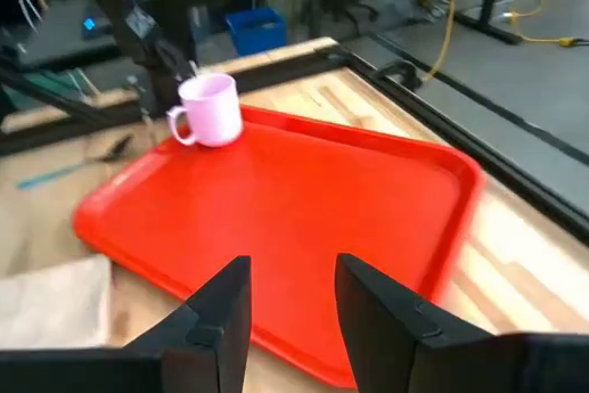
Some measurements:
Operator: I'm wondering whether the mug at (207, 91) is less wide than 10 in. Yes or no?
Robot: Yes.
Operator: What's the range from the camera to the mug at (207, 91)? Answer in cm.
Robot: Somewhere near 58.7 cm.
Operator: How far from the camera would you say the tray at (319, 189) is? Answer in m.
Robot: It's roughly 0.488 m from the lens.
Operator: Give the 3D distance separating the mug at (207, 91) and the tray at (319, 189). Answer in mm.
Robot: Just about 248 mm.
